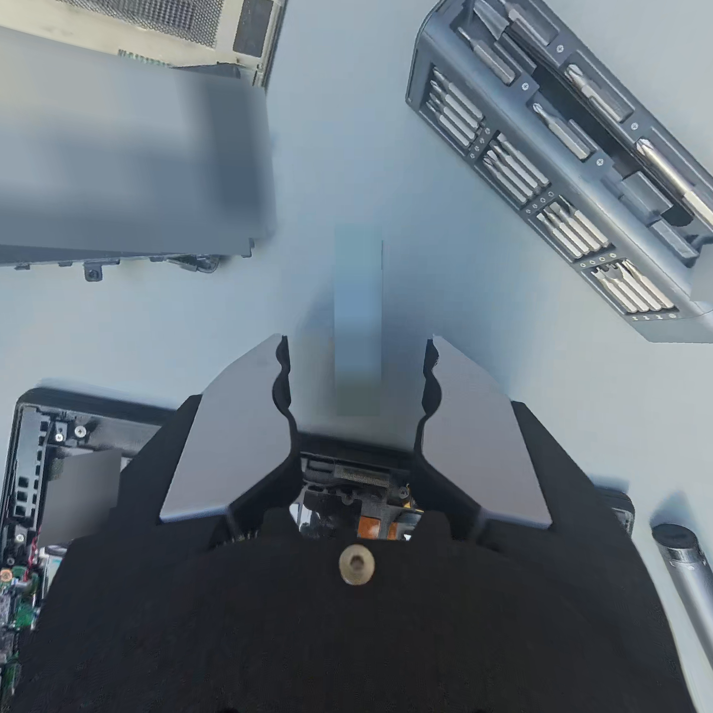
### what is distance of the grey plastic bit case near (540, 154) to the camera
Answer in centimetres. No need to be exact. Spell it out.
Eleven centimetres

### Report the depth value at point (625, 459). Answer in centimetres. No need to be exact. Spell it out.
Sixteen centimetres

### Tell me how far into the scene point (11, 581) sits, measured from the camera. Answer in centimetres. No need to be exact. Spell it out.
Sixteen centimetres

